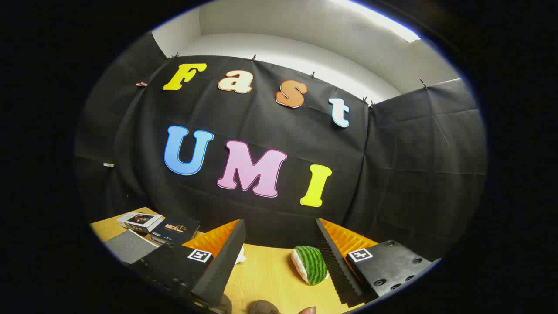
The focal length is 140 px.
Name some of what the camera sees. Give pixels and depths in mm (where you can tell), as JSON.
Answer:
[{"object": "flat grey box", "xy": [131, 247]}, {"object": "black cloth wall", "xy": [392, 183], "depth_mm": 742}, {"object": "watermelon slice", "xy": [310, 264], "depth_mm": 408}, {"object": "wooden table", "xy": [266, 278]}]

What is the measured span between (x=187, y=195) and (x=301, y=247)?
720mm

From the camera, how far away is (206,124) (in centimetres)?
75.7

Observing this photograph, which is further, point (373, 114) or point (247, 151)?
point (373, 114)

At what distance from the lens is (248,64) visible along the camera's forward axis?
823 millimetres

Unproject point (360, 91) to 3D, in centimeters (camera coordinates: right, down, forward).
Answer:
(79.6, -83.8, 114.3)

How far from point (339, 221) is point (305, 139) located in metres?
0.751

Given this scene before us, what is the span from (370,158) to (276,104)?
84.6 cm

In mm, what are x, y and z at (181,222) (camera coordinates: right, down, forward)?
(-477, 320, 490)

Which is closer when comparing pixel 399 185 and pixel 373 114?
pixel 399 185

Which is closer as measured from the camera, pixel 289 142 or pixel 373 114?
pixel 289 142

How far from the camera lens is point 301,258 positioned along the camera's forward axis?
446 mm

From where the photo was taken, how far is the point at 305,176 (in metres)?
0.896

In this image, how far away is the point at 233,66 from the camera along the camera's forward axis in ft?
2.611

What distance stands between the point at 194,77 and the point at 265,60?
1.976 ft

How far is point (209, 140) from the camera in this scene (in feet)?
2.500

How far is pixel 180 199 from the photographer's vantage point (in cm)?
69.3

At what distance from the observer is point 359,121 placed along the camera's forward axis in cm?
102.8
